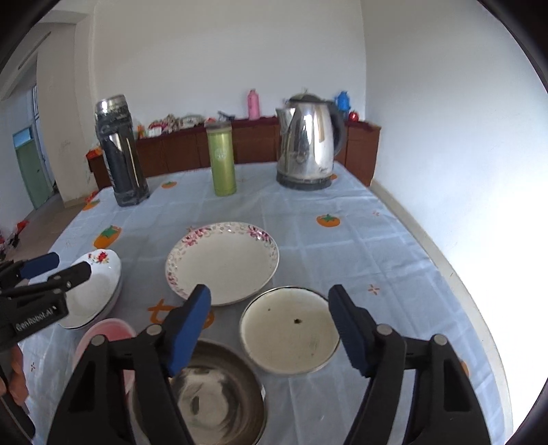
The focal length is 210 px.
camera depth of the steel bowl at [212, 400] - 146 mm
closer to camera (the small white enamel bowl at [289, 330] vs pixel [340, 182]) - the small white enamel bowl at [289, 330]
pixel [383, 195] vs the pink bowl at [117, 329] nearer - the pink bowl at [117, 329]
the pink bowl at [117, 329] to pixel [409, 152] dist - 2235 mm
